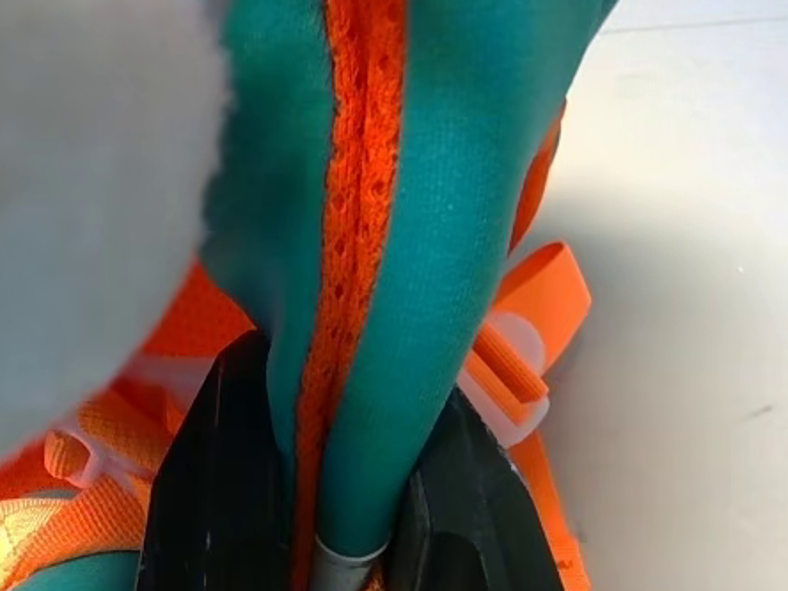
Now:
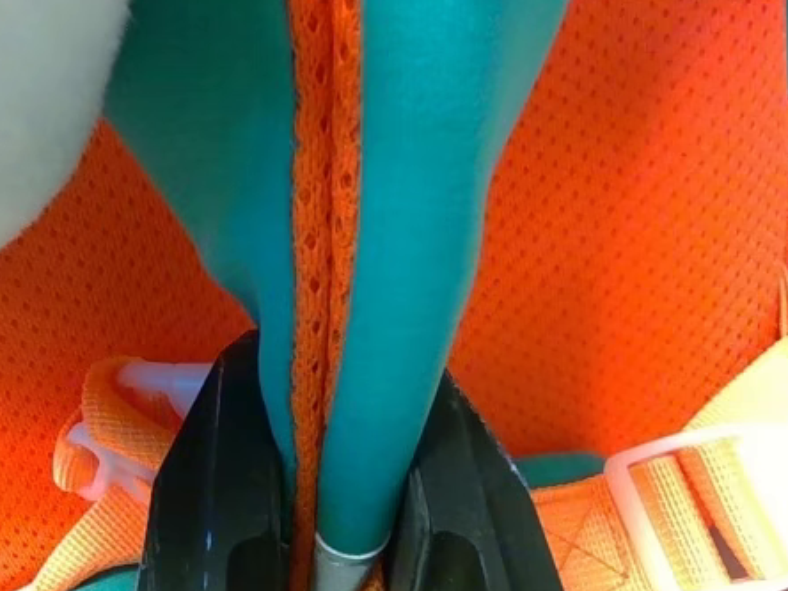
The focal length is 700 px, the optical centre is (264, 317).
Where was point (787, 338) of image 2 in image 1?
hidden
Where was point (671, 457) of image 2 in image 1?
hidden
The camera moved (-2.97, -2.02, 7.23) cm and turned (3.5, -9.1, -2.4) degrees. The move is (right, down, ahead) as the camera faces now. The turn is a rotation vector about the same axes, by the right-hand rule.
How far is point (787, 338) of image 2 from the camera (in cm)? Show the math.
Match in image 1: hidden, so can't triangulate
Estimated depth ≈ 14.8 cm
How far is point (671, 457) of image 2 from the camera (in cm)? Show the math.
Match in image 1: hidden, so can't triangulate
Estimated depth ≈ 14.4 cm
